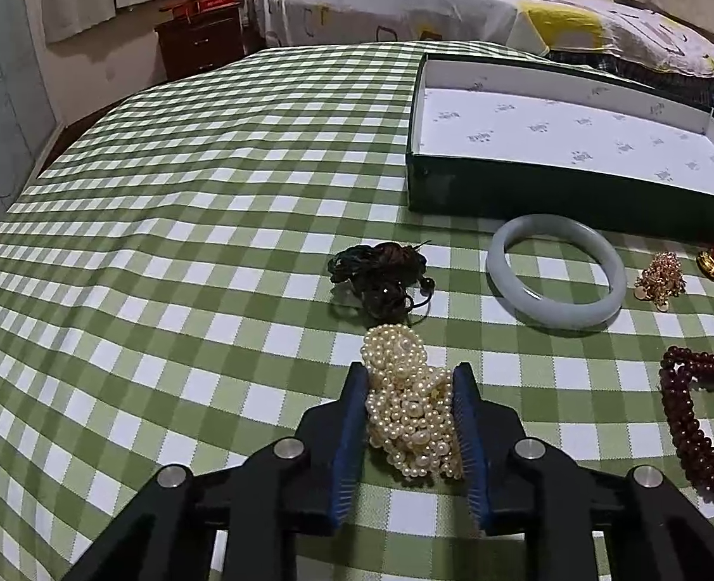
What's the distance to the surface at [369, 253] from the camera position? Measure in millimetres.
155mm
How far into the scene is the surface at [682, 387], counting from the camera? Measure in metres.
0.111m
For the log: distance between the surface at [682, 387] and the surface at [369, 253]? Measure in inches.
5.5in
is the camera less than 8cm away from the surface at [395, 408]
No
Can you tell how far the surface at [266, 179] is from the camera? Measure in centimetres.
23.8cm
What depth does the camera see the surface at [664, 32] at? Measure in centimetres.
73.5cm
